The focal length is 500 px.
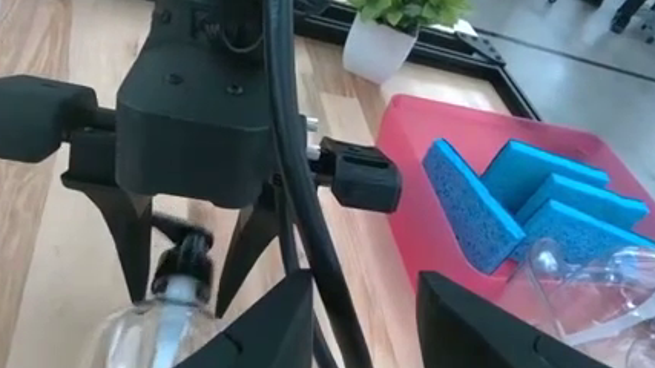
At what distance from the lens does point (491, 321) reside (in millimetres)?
79

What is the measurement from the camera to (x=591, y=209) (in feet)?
1.417

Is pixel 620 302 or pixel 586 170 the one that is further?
pixel 586 170

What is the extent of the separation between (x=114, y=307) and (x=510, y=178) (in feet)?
1.131

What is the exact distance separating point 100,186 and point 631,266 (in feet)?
0.864

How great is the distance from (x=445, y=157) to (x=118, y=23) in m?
0.327

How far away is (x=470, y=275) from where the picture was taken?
0.306 m

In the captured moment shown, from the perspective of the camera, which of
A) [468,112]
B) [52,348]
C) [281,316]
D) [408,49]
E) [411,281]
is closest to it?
[281,316]

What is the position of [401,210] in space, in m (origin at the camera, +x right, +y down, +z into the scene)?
(0.057, 0.021, 0.393)

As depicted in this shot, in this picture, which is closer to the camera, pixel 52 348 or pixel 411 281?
pixel 52 348

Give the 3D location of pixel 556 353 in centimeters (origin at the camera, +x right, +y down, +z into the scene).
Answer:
(3.1, 2.3, 6.8)

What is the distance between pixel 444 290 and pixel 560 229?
350mm

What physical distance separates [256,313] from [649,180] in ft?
10.375

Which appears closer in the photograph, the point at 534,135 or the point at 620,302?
the point at 620,302

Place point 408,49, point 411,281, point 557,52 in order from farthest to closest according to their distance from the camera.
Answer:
point 557,52 > point 408,49 > point 411,281

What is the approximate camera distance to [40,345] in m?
0.251

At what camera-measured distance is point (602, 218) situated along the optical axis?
435mm

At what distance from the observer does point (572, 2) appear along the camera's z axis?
184.77 inches

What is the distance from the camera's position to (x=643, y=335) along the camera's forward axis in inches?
10.36

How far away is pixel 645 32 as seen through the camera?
15.404ft

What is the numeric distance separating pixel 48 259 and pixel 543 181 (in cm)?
38.4

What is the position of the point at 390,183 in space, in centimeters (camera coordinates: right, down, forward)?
(2.6, 0.0, 21.3)

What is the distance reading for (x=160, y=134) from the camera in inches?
6.07
